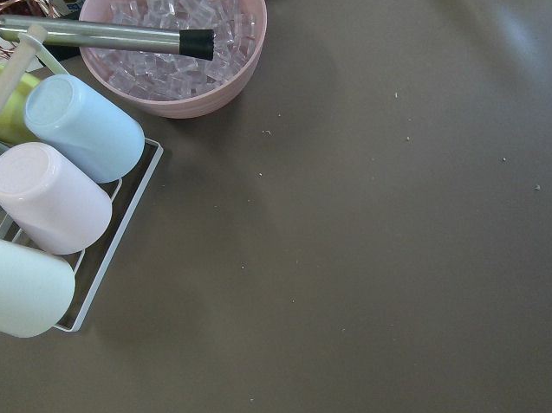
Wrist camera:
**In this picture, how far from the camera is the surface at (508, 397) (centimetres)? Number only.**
40

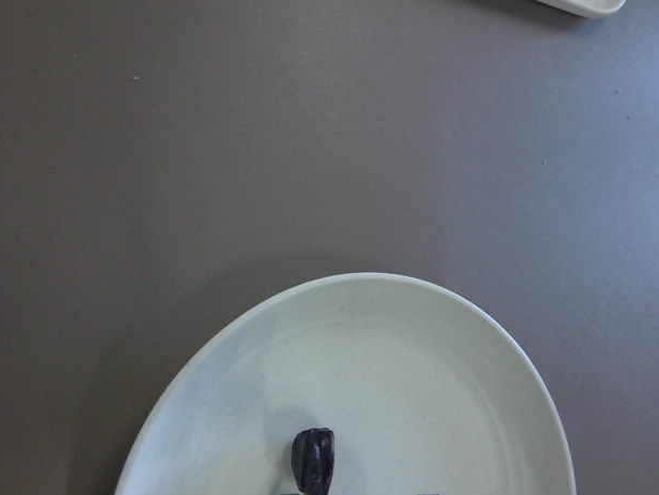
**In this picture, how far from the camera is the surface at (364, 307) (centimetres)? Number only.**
22

